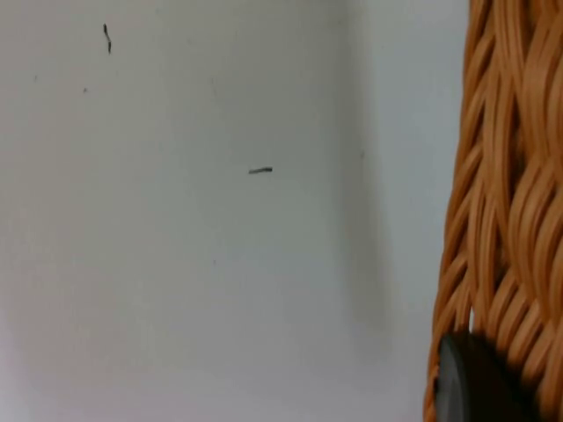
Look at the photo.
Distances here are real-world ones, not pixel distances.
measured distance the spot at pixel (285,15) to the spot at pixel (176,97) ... 7.9cm
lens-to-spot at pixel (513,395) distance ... 11.4cm
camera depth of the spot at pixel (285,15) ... 30.4cm
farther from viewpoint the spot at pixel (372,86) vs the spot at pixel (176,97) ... The spot at pixel (372,86)
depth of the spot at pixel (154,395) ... 28.9cm
